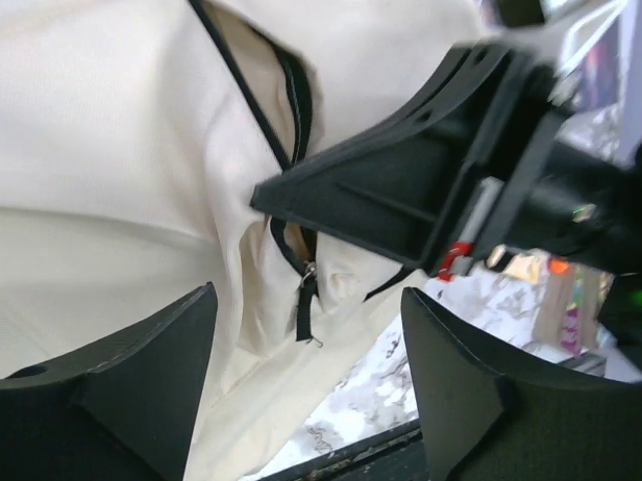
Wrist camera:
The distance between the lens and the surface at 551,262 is 23.2 in.
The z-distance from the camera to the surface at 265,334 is 10.1 in.
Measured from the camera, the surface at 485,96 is 6.4 in away.
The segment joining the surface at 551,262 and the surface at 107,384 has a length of 25.1 in.
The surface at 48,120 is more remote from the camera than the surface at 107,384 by 4.9 in.
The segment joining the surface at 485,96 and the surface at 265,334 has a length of 7.1 in.
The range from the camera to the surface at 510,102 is 6.4 in.
